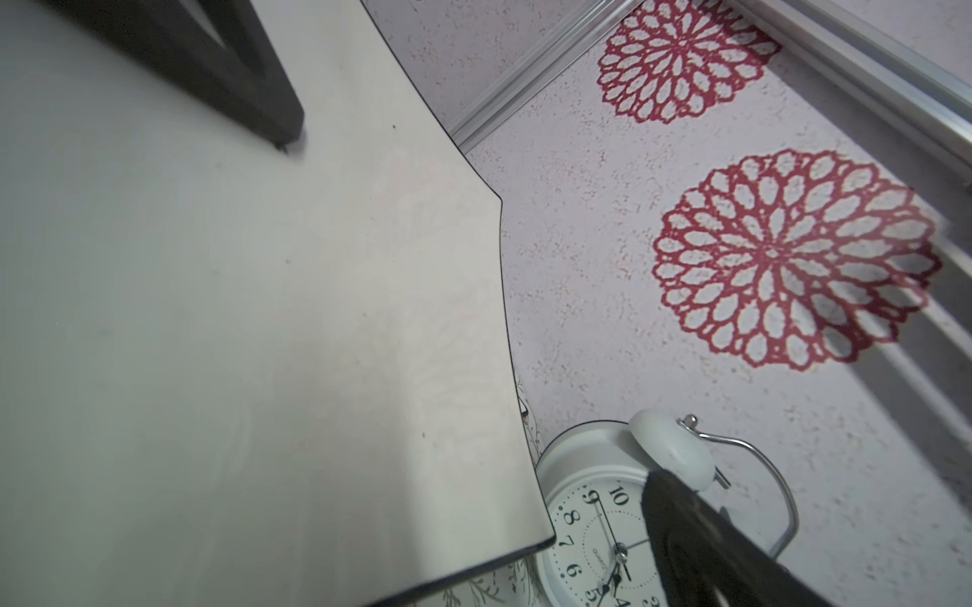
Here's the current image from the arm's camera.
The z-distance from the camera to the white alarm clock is 20.7 cm.
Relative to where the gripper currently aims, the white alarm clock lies 7.0 cm to the right and 14.3 cm down.
